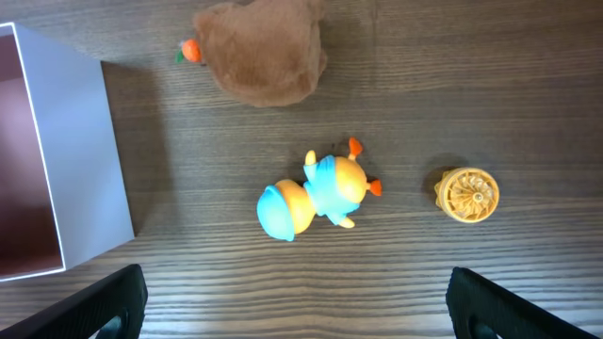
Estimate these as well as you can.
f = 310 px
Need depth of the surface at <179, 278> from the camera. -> 31.9 cm
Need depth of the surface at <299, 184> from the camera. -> 30.8 cm
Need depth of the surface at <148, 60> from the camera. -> 31.1 cm
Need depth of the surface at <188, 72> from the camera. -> 30.9 cm
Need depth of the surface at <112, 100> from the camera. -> 31.4 cm
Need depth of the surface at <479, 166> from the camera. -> 29.9 cm
